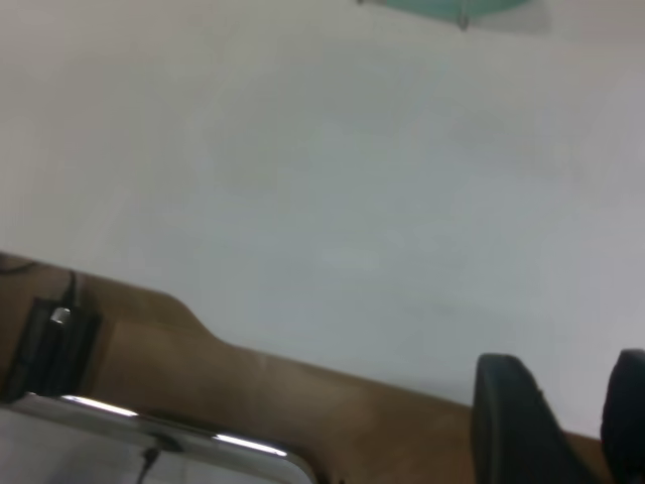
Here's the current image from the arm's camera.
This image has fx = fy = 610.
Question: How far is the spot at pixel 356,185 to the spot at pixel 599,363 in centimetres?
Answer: Measured point to point, the spot at pixel 356,185 and the spot at pixel 599,363 are 21 cm apart.

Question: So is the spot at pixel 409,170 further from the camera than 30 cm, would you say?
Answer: Yes

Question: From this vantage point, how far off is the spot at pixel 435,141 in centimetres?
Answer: Relative to the camera, the spot at pixel 435,141 sits at a depth of 47 cm.

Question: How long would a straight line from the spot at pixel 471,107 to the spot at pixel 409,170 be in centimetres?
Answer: The straight-line distance between the spot at pixel 471,107 and the spot at pixel 409,170 is 7 cm.

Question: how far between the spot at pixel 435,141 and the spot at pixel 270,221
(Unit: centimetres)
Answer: The estimated distance from the spot at pixel 270,221 to the spot at pixel 435,141 is 14 cm.

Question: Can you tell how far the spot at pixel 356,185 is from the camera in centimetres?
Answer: Looking through the camera, the spot at pixel 356,185 is about 46 cm away.

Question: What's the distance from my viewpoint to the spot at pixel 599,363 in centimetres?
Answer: The distance between the lens and the spot at pixel 599,363 is 43 cm.

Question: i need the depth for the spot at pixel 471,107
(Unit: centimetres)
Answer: From where the picture was taken, the spot at pixel 471,107 is about 47 cm away.

